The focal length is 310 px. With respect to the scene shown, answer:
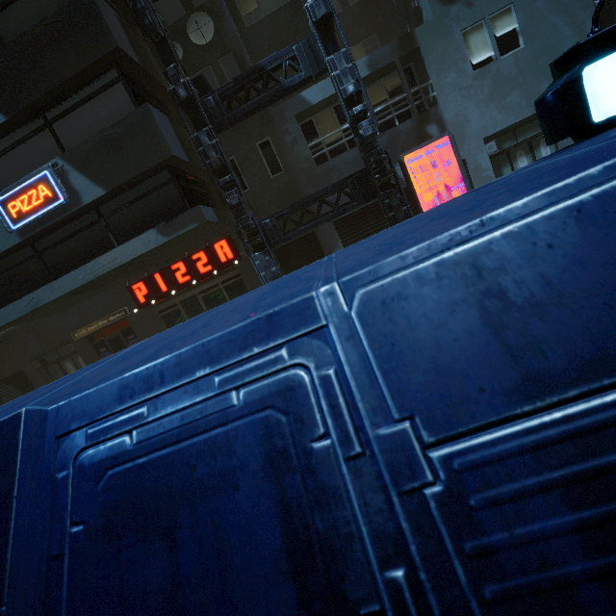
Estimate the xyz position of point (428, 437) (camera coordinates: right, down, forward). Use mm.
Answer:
(223, 238, 567)

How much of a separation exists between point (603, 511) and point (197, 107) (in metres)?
12.0

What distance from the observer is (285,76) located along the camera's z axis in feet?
30.9

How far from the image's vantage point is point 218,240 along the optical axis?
12305 millimetres

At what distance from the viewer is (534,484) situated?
0.50m

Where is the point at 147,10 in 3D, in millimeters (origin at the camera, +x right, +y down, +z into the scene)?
(-4500, -8365, 8648)

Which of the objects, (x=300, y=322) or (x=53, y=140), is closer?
(x=300, y=322)

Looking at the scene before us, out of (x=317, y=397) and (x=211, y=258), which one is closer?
(x=317, y=397)

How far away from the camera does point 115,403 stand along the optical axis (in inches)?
32.4

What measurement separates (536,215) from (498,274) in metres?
0.16

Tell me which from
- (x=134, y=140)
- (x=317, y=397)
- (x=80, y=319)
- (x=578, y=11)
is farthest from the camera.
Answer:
(x=80, y=319)

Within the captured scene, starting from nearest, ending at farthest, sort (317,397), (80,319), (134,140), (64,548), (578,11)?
(317,397) < (64,548) < (134,140) < (578,11) < (80,319)

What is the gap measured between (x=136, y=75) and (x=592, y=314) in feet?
42.5

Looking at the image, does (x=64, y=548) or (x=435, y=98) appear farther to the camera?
(x=435, y=98)

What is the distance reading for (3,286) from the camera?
1058 centimetres

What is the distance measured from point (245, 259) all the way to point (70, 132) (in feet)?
21.3

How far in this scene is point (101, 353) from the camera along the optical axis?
554 inches

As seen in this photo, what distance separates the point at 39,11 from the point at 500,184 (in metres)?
13.5

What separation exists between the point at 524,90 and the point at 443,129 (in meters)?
2.76

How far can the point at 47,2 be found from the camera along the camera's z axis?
8508 mm

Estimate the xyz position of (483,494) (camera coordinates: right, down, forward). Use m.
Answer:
(0.29, 0.31, 0.51)

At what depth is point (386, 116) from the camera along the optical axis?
11.7 metres

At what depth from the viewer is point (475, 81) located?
10.4 m
